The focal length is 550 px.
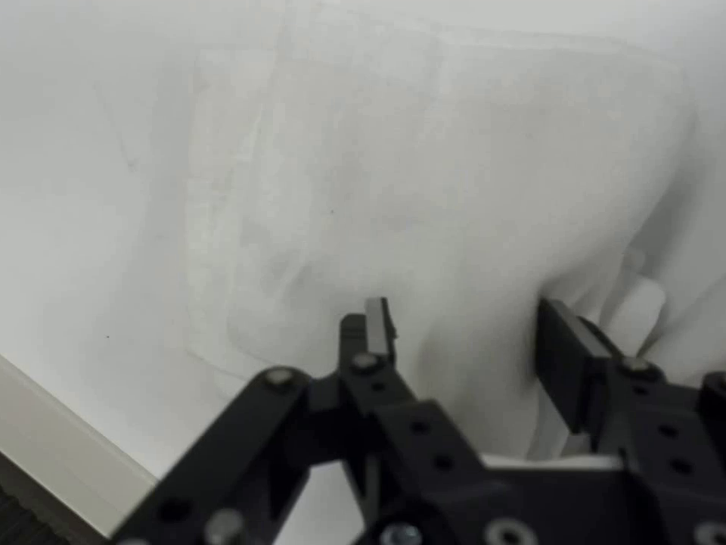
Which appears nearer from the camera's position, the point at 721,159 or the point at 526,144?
the point at 526,144

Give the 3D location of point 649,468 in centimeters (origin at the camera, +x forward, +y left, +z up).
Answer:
(8.8, -4.5, -3.1)

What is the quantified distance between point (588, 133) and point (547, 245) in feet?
0.112

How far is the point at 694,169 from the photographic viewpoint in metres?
0.199

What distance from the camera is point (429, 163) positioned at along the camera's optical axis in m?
0.185

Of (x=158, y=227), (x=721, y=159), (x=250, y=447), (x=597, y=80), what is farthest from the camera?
(x=158, y=227)

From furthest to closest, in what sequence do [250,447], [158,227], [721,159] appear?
[158,227], [721,159], [250,447]

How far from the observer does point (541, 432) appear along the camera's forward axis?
7.21 inches

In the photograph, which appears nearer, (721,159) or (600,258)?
(600,258)

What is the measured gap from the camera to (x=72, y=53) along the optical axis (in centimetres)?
26.9

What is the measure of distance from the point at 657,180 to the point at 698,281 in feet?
0.224

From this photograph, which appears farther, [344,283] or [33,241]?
[33,241]

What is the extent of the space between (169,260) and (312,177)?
0.118 metres

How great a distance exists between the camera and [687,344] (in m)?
0.205

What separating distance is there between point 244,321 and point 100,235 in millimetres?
115

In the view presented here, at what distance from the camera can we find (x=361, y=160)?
0.195m

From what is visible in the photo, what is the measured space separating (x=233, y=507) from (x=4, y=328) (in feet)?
1.048

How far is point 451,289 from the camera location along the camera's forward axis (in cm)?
18.2

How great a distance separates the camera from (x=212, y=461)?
0.308ft

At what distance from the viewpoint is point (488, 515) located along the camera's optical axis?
0.246 ft

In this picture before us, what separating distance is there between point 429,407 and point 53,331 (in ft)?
0.968

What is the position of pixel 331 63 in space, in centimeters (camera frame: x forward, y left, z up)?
(19.1, 1.1, 7.2)

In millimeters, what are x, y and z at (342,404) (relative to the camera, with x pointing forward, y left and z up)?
(120, 5, -29)
